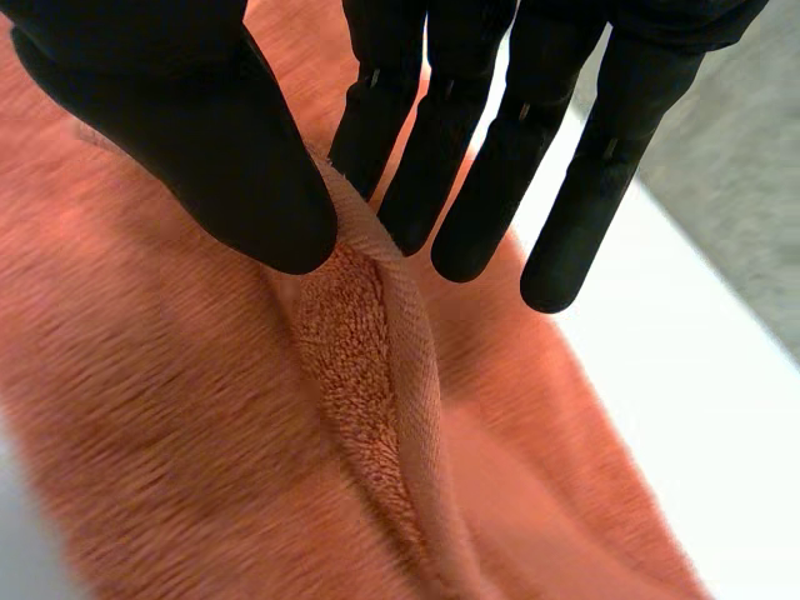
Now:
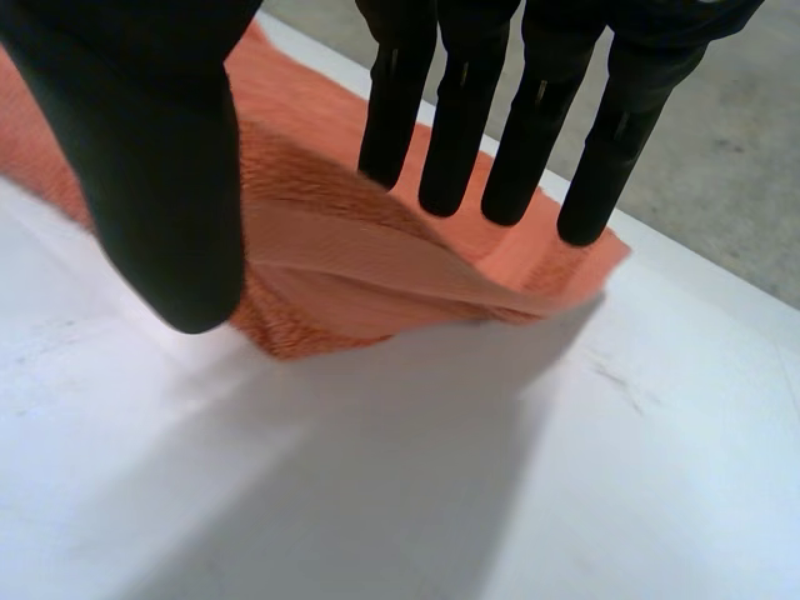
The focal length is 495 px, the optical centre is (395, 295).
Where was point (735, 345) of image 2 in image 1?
out of view
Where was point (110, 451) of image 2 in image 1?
out of view
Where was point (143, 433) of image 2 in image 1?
out of view
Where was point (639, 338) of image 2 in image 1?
out of view
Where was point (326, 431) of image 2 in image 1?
out of view
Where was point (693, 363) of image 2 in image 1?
out of view
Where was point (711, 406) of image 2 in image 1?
out of view
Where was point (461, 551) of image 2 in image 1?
out of view
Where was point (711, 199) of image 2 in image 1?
out of view
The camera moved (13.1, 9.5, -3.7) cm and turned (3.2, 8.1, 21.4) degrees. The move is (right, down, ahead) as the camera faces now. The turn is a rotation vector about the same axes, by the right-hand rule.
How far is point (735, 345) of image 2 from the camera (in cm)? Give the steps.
Same point in image 1: out of view, so can't triangulate
Depth ≈ 35.0 cm
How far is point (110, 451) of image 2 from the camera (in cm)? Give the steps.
Same point in image 1: out of view, so can't triangulate
Depth ≈ 12.3 cm
